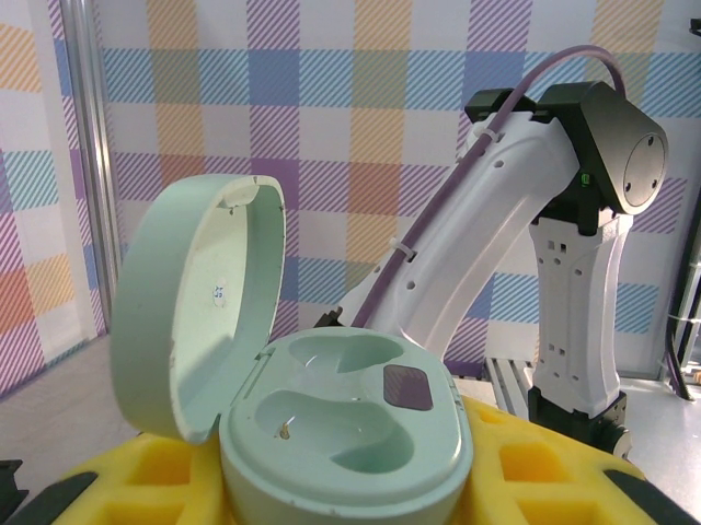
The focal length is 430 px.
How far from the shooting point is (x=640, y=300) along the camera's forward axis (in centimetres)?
71.9

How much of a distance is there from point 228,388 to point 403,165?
0.681 metres

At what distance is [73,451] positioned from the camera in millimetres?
523

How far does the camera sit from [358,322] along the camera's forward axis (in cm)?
25.6

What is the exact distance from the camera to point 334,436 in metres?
0.066

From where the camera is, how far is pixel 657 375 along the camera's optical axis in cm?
73.7

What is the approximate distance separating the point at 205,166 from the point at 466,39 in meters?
0.486

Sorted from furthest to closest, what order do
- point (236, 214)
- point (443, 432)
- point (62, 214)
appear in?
point (62, 214) → point (236, 214) → point (443, 432)

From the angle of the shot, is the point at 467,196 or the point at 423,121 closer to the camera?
the point at 467,196

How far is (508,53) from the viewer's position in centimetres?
65.1

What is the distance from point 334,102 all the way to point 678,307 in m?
0.653

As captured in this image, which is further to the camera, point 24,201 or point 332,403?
point 24,201

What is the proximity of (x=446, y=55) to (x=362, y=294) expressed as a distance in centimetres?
54.3

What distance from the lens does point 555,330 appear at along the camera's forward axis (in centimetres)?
38.5

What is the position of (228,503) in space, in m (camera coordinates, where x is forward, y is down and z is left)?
(0.061, 0.034, 0.016)

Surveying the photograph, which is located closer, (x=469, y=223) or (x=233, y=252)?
(x=233, y=252)

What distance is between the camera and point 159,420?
0.057 m

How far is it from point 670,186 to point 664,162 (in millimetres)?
473

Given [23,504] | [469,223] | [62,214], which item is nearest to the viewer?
[469,223]

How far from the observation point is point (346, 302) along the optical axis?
0.903 ft

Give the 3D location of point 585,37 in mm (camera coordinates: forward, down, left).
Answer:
(630, -335, -357)

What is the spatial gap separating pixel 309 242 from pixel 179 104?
334mm

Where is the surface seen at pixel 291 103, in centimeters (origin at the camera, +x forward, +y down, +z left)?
(72.2, -27.1, 8.8)
